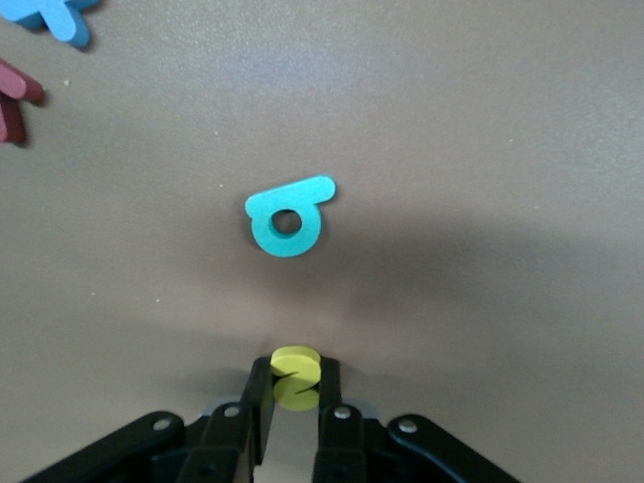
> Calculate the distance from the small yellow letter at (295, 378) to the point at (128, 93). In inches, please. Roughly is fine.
5 inches.
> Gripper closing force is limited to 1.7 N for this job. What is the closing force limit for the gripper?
1.7 N
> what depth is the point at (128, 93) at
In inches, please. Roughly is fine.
5 inches.
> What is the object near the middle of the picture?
A letter-shaped piece with a round hole
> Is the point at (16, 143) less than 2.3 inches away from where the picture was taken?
Nope.
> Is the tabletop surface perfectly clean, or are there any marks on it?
It has a few tiny pale specks scattered across it.
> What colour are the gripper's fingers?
The gripper's fingers are black.
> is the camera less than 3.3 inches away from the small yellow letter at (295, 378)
Nope.
